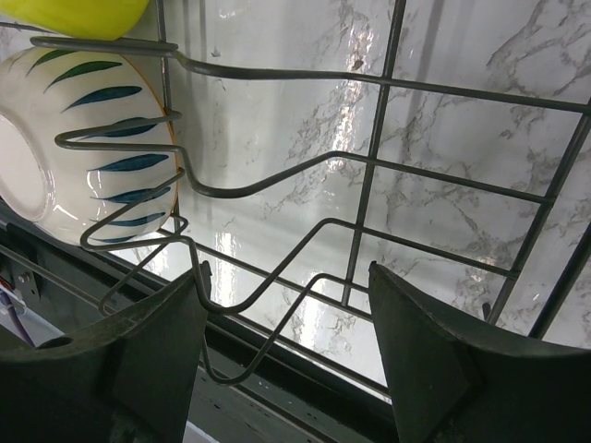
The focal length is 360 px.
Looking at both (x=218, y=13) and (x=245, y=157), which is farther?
(x=245, y=157)

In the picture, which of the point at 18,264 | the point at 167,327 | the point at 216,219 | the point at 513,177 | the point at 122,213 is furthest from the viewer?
the point at 18,264

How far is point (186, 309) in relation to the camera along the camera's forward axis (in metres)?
0.115

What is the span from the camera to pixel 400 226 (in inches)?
6.70

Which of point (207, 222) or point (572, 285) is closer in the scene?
point (572, 285)

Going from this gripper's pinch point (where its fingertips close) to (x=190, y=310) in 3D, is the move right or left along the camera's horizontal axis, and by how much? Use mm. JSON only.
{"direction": "left", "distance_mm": 32}

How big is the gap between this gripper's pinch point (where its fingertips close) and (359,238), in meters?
0.051

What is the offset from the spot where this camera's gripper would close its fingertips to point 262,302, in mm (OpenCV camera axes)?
(-18, 32, 88)

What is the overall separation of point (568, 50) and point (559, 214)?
5.8cm

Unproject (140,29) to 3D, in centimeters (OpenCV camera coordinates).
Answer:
(-8.5, -10.8, 20.0)

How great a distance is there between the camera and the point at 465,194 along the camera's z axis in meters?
0.150

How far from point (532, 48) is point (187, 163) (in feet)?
0.539

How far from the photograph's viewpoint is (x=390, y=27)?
0.459 feet

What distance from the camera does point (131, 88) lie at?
0.171 metres

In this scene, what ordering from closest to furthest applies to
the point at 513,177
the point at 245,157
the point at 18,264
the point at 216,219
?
the point at 513,177, the point at 245,157, the point at 216,219, the point at 18,264

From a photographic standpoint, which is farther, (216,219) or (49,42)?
(216,219)

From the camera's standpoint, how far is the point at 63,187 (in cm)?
16.3

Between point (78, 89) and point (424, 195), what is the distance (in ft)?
0.522

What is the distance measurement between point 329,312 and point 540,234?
115 mm

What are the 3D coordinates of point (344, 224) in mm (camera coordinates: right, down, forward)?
(26, 1, 183)

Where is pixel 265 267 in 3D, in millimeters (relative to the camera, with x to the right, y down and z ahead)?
(-17, 28, 224)

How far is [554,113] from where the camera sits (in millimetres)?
125

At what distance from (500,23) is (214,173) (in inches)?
6.07

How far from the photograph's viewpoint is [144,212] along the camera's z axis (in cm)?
18.3

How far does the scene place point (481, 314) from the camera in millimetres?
167

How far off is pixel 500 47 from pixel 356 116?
58mm

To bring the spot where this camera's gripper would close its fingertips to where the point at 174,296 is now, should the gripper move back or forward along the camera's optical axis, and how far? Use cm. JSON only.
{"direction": "back", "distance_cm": 4.2}
